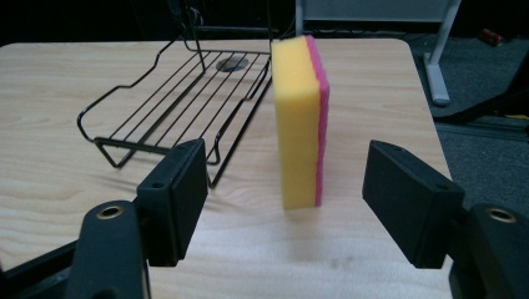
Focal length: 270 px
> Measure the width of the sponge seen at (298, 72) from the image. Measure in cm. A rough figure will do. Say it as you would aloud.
Three centimetres.
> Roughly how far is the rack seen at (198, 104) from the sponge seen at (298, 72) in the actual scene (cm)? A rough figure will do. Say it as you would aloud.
Twenty-one centimetres.
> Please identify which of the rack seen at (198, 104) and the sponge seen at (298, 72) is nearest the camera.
The sponge.
